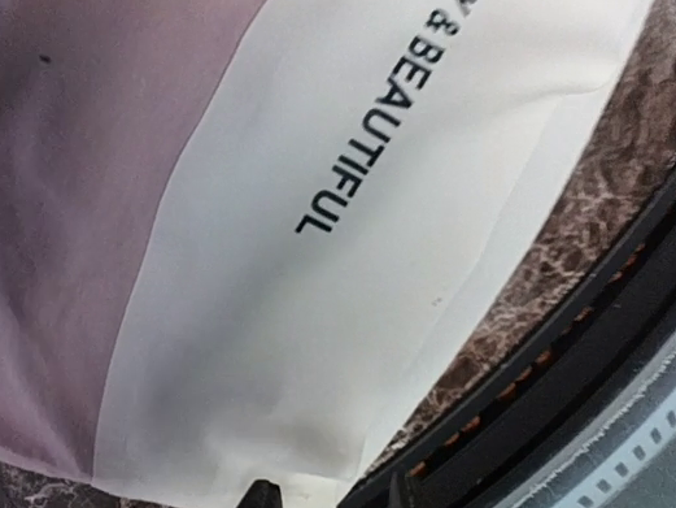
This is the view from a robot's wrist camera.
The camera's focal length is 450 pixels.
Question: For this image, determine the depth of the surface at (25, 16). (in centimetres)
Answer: 7.1 centimetres.

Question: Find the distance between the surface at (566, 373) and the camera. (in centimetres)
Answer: 12.9 centimetres.

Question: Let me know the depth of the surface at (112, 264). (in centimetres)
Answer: 9.3 centimetres.

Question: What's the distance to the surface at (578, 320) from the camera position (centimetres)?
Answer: 12.7 centimetres.

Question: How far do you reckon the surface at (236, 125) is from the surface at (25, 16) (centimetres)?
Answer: 5.6 centimetres.

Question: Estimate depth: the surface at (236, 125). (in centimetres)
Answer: 8.8 centimetres.

